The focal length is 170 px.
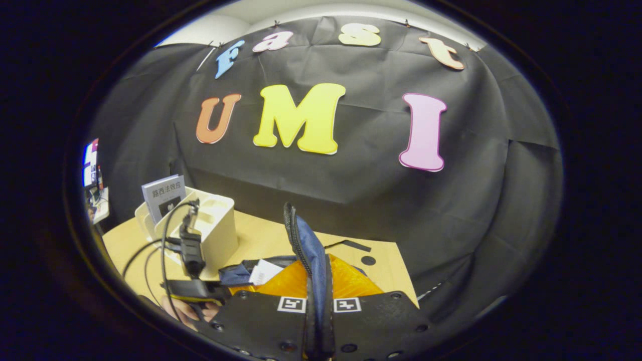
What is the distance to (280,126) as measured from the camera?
57.6 cm

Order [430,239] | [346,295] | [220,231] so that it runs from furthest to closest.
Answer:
1. [430,239]
2. [220,231]
3. [346,295]

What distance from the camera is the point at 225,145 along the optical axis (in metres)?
0.66

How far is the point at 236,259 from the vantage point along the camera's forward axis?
1.475 ft

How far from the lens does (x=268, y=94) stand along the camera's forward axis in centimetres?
54.9

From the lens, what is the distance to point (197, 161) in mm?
725

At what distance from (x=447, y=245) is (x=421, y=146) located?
480 mm

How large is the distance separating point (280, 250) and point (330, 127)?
1.700ft

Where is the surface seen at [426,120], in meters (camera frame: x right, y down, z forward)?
(0.362, -0.286, 0.405)

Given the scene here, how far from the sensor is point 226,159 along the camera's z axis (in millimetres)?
670

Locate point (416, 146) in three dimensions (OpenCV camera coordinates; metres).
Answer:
(0.320, -0.181, 0.446)

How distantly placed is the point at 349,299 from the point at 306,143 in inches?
22.66

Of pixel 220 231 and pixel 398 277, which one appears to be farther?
pixel 398 277

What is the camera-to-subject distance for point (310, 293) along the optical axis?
7.8 cm

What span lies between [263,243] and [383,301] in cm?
56.7

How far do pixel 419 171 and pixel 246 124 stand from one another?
0.72 m

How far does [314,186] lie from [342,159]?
15.2cm

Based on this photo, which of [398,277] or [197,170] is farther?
[197,170]

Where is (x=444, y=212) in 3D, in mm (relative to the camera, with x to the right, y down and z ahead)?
(479, 71, 484)

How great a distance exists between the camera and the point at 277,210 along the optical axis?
2.219 feet

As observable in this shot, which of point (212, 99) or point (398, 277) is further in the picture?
point (212, 99)

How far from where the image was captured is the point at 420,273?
0.59m

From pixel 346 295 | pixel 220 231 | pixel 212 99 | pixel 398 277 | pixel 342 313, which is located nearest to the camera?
pixel 342 313
